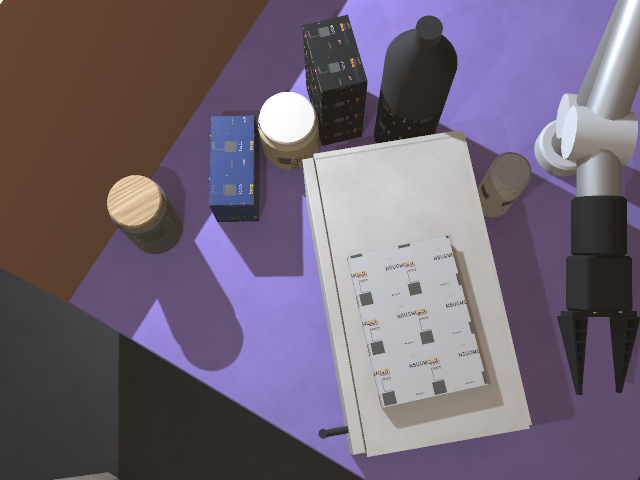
Operator: Tell me: the box located at [335, 79] or pixel [594, 162], which is nearer the camera?
Robot: pixel [594, 162]
Operator: The bottle located at [415, 82] is it farther from camera than pixel [250, 219]? True or false?
Robot: false
Operator: Quick sanity check: the jar located at [144, 214] more than 420 mm out from the camera? True or false?
Robot: true
Operator: I'd like to know which is nearer the camera: pixel [519, 313] or pixel [420, 314].
Robot: pixel [420, 314]
Operator: How far off is pixel [52, 230] from whoever took this picture (millimeters)? Digits only.
Robot: 1322
Operator: Under 2000 mm from the camera, pixel [494, 188]? True or false?
Robot: true
Operator: does the camera sit more than 2000 mm from pixel [526, 359]
True or false?
Robot: false
